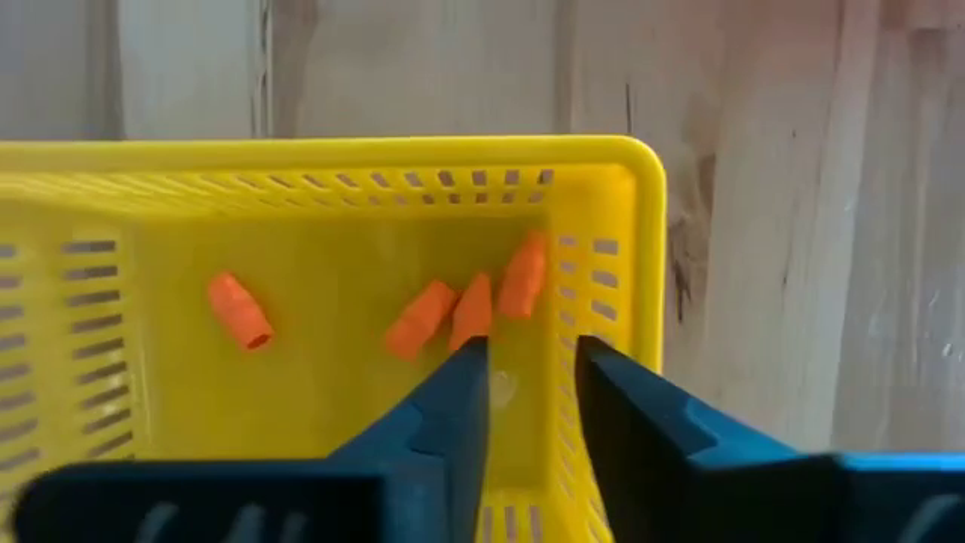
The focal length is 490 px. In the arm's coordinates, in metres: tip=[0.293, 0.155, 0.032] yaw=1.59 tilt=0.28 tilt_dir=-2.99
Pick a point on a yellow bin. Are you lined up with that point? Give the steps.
Yellow bin: pixel (641, 196)
Spot straight below the gripper: (533, 325)
Error right in the image: about 0.017 m
Error up in the image: about 0.034 m
Image right, in the arm's axes = (cos(yaw), sin(yaw)) = (cos(1.59), sin(1.59)) = (-0.019, 1.000)
Image up, in the arm's axes = (-sin(yaw), cos(yaw)) = (-1.000, -0.019)
Move = error right * image right + error up * image up = 0.017 * (-0.019, 1.000) + 0.034 * (-1.000, -0.019) = (-0.034, 0.016) m
Goal = tip + move = (0.293, 0.155) + (-0.034, 0.016) = (0.259, 0.171) m
Length of the move = sqrt((-0.034)^2 + 0.016^2) = 0.038 m
Lined up (within 0.02 m)? 0.038 >= 0.02, so no
